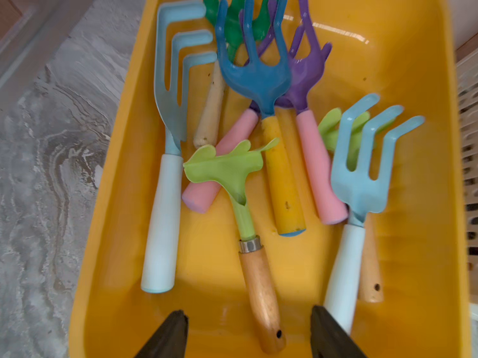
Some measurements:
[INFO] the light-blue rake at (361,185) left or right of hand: right
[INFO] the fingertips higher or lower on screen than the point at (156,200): lower
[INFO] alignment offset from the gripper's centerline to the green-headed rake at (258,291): right by 0.8 cm, down by 5.3 cm
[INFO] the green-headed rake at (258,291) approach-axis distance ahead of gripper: 5.8 cm
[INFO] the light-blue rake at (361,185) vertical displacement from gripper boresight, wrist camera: up by 0.7 cm
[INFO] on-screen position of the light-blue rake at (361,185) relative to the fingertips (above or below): above
